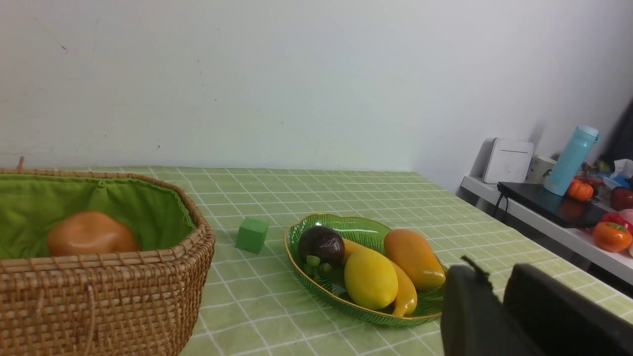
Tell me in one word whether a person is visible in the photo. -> No
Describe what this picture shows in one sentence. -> A wooden table holds a woven basket with a green lining, a small green block and a round green tray of produce-like items, with a cluttered side shelf to the right and a pale wall behind.
Along the viewing direction, how far away is the cluttered side shelf near <543, 217>? Tell me briefly. -> Approximately 1172 mm.
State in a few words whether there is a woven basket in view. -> Yes, on the left.
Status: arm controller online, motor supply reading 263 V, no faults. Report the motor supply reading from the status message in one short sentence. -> The motor supply reading is 263 V.
